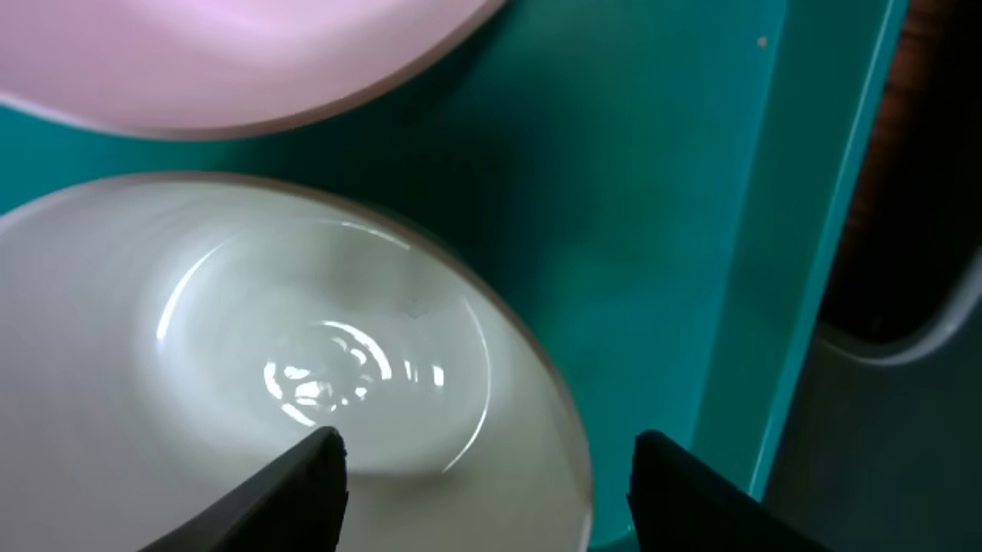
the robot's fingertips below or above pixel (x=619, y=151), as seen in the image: Below
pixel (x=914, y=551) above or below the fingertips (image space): Below
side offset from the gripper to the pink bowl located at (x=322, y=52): Left by 0.03 metres
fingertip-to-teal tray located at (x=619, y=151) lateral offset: Right by 0.03 metres
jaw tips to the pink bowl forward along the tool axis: 0.04 metres
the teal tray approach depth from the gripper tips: 0.05 metres
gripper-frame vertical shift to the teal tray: Up by 0.05 metres
